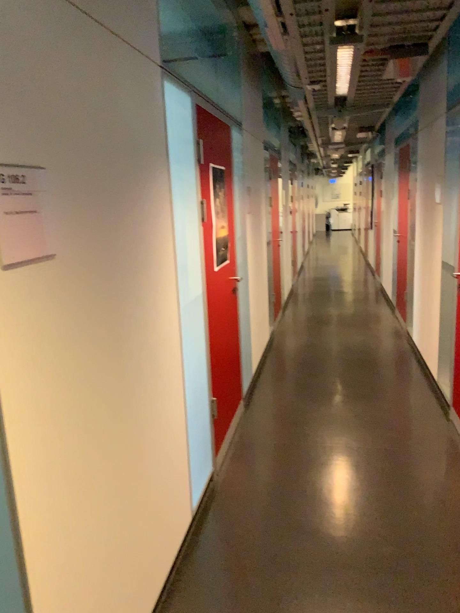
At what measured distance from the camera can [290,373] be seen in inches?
181

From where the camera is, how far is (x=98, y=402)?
1.52 meters

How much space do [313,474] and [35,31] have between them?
2.60 meters

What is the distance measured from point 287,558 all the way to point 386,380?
236 cm

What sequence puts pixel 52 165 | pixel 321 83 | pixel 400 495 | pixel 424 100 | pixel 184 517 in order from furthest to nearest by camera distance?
pixel 424 100, pixel 321 83, pixel 400 495, pixel 184 517, pixel 52 165

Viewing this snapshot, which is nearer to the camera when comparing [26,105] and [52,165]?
[26,105]

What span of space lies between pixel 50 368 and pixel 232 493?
6.09 feet

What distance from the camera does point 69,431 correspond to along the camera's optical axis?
1354 millimetres

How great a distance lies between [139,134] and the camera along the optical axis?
1.85 m

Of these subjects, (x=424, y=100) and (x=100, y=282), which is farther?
(x=424, y=100)

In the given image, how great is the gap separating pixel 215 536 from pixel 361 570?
69cm

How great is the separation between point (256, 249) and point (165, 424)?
282 cm

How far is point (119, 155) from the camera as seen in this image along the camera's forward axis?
66.0 inches

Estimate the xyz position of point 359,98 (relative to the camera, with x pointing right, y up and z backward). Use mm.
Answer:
(950, 1469, -3684)

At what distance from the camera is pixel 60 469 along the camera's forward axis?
4.31 feet

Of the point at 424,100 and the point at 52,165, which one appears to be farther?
the point at 424,100

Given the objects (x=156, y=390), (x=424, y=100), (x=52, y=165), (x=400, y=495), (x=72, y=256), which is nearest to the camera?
(x=52, y=165)

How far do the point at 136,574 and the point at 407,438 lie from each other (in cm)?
213

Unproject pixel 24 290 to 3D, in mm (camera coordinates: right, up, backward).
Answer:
(-460, 22, -1134)

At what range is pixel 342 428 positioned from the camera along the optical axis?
351cm

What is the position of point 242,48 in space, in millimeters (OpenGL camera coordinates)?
(101, 1951, -3914)

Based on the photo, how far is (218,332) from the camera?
328 cm

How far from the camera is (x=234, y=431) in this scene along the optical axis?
11.6 feet
